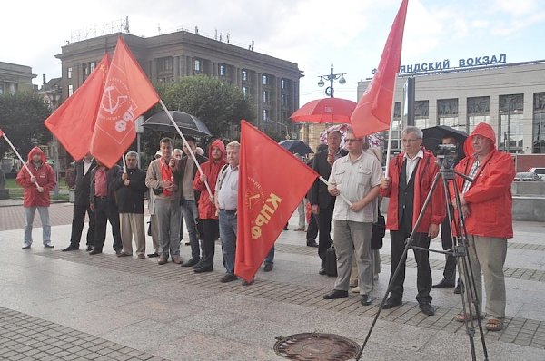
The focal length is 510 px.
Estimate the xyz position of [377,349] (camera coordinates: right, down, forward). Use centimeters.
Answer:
(92, 148, 449)

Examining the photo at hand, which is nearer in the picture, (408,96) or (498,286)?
(498,286)

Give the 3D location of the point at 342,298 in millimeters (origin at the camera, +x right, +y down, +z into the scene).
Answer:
(859, 1446, 6262)

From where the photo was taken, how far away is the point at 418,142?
5730 millimetres

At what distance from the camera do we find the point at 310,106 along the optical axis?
30.8ft

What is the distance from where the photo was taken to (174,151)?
8977 mm

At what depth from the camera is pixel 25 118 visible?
183 feet

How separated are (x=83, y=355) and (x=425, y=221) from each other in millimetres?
3661

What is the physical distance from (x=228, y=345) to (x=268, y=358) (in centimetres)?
48

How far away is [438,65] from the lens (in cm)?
7931

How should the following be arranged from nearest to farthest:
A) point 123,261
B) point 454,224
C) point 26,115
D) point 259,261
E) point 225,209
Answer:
point 454,224 → point 259,261 → point 225,209 → point 123,261 → point 26,115

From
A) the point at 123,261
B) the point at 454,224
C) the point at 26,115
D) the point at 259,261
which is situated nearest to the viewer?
the point at 454,224

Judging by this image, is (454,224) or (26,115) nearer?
(454,224)

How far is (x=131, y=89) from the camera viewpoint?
7.68 metres

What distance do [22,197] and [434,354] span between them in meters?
28.0

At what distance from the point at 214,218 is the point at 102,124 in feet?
7.27

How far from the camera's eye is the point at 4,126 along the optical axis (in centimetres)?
5475

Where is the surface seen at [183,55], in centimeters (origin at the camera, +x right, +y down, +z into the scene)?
(-1362, -1901, 7812)

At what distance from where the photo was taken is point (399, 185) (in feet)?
19.1

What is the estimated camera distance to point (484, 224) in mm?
5023

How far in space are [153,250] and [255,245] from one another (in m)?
4.61

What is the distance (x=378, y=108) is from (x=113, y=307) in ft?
12.4

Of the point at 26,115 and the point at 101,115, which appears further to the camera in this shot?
the point at 26,115
